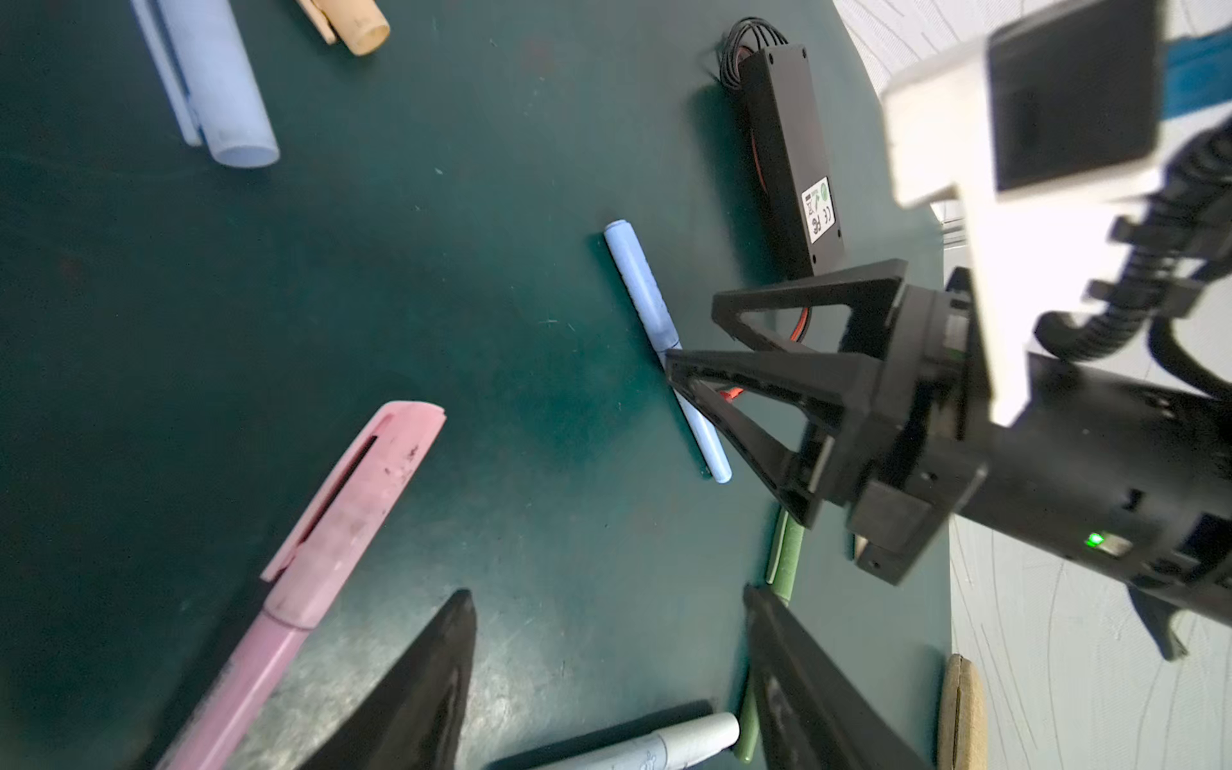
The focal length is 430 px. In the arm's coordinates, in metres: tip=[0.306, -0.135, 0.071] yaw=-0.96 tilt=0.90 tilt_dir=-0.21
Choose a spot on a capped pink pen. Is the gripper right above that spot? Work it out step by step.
Capped pink pen: pixel (319, 552)
Going straight down, the gripper lands at: (466, 550)
Offset right in the picture ≈ -0.043 m
Offset up in the picture ≈ 0.010 m
Picture right, in the arm's axes = (cos(yaw), sin(yaw)) = (cos(-0.96), sin(-0.96)) = (0.574, -0.819)
Picture up, in the arm's axes = (-sin(yaw), cos(yaw)) = (0.819, 0.574)
Move = offset right × picture right + offset up × picture up = -0.043 × (0.574, -0.819) + 0.010 × (0.819, 0.574) = (-0.016, 0.041) m
Target = tip + move = (0.306, -0.135) + (-0.016, 0.041) = (0.290, -0.094) m
Distance to move = √((-0.016)² + 0.041²) = 0.044 m
Lined up (within 0.02 m)? 0.044 ≥ 0.02, so no
